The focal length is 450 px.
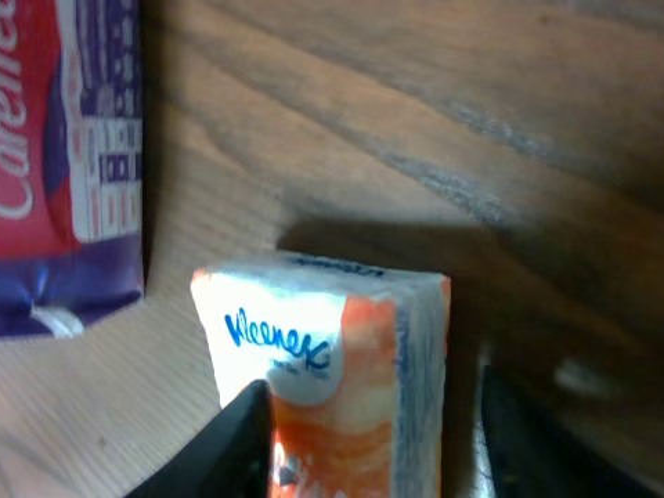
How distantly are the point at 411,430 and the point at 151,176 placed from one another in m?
0.11

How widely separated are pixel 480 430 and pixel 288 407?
43 millimetres

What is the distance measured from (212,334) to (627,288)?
8.3 cm

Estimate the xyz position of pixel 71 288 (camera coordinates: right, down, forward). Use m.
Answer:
(-0.076, 0.012, 0.136)

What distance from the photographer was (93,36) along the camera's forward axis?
0.391 feet

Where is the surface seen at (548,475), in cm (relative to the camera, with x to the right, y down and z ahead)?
(2.9, 3.1, 5.9)

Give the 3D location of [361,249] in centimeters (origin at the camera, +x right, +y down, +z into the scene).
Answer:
(0.7, 0.0, 10.6)

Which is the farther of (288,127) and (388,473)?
(288,127)

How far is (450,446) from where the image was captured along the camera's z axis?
0.10 metres

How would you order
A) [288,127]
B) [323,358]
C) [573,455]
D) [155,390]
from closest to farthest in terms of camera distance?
[573,455] → [323,358] → [288,127] → [155,390]

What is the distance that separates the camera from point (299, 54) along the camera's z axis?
0.10 metres

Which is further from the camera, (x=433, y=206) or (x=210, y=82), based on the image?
(x=210, y=82)

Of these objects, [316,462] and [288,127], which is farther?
[288,127]

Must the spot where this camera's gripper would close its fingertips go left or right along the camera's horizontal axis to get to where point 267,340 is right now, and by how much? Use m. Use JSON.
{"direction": "left", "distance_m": 0.019}

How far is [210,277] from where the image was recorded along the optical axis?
0.322ft

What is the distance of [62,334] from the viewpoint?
0.14 meters

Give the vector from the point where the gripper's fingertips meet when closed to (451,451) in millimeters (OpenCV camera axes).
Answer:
(21, 13, 7)

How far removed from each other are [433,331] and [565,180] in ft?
0.12

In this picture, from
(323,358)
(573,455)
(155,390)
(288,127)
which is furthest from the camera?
(155,390)

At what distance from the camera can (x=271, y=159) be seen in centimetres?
11.6

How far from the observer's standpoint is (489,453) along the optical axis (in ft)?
0.28

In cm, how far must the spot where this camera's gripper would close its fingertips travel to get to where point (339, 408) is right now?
1.4

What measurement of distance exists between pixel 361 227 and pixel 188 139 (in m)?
0.06

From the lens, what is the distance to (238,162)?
0.12 meters

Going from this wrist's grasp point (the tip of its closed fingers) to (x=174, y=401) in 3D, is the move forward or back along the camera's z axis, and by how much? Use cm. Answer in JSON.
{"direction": "forward", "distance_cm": 6.6}

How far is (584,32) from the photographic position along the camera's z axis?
0.237 ft
